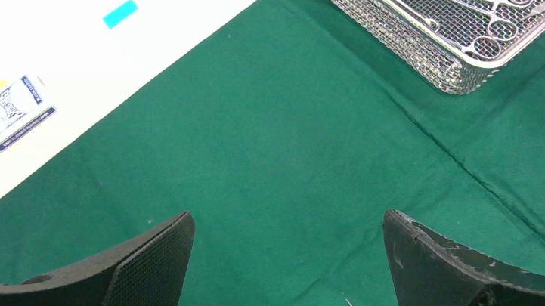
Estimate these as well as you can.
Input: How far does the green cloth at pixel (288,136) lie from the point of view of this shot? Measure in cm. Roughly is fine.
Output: 36 cm
